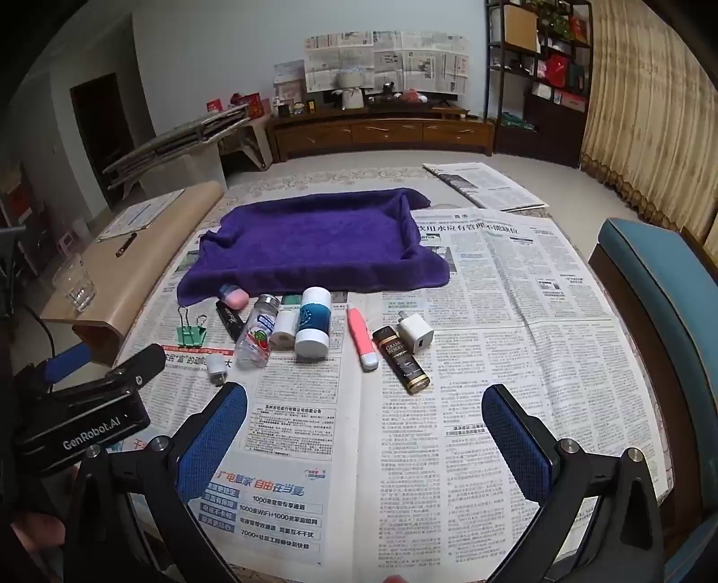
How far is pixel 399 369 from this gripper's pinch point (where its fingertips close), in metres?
0.14

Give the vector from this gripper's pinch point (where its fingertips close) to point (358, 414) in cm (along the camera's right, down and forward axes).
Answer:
(-0.6, 6.6, 11.8)

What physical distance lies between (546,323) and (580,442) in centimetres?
15.5

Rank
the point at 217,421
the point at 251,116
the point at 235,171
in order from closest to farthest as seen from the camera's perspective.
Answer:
the point at 217,421, the point at 251,116, the point at 235,171

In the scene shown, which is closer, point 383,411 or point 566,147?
point 383,411

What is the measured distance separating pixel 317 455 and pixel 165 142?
1.64 m

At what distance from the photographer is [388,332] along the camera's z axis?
296 millimetres

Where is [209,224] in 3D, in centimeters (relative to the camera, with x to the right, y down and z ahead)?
(-35.2, -18.8, 53.7)

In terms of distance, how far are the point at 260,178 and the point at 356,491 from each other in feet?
6.99

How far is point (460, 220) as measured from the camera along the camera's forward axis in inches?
17.70

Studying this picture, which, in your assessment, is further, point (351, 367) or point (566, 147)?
point (566, 147)

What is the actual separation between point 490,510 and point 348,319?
0.815ft

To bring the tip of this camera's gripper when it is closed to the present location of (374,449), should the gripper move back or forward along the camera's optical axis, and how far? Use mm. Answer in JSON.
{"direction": "forward", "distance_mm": 95}

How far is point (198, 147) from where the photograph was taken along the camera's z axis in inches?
42.95

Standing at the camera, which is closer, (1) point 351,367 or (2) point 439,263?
(1) point 351,367

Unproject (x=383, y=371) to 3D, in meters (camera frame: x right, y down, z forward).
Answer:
(0.019, 0.067, 0.277)

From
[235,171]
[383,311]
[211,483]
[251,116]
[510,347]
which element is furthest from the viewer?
[235,171]

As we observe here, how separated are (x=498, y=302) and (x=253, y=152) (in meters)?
2.24

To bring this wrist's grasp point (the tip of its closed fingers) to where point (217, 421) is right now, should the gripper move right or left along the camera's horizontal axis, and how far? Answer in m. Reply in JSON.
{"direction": "left", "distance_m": 0.051}

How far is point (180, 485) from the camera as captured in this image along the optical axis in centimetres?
5.0

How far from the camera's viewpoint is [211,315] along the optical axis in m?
0.35

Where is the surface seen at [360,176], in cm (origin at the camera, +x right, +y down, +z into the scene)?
(-0.9, -31.7, 61.9)

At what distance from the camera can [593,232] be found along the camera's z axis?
119.4 centimetres

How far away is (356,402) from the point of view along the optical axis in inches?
10.06

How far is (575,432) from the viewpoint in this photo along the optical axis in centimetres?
19.9

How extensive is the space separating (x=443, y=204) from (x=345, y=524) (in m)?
0.53

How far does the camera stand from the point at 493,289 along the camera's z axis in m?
0.34
